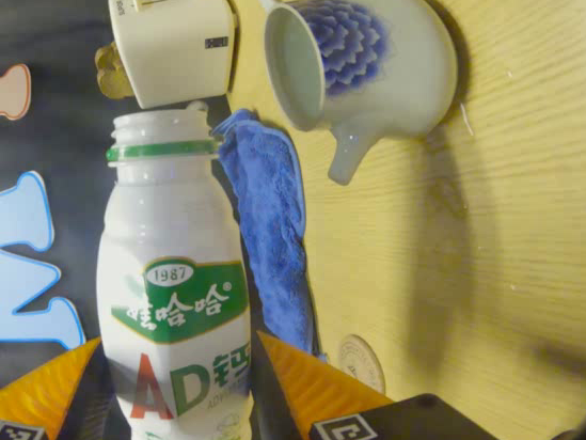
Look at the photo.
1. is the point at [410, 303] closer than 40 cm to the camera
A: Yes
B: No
A
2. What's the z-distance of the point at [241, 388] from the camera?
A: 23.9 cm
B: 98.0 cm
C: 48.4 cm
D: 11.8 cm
D
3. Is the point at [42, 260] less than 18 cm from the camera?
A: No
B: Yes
A
